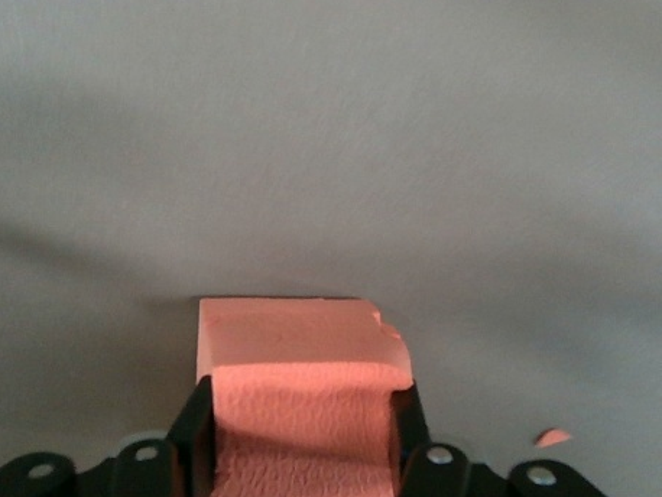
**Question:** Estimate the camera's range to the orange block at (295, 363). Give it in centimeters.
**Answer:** 14.4

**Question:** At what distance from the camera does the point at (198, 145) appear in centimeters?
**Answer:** 18.3

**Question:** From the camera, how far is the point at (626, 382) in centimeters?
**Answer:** 23.7

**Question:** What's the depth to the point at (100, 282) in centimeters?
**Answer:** 18.6

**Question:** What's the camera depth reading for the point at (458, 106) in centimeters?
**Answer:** 19.8

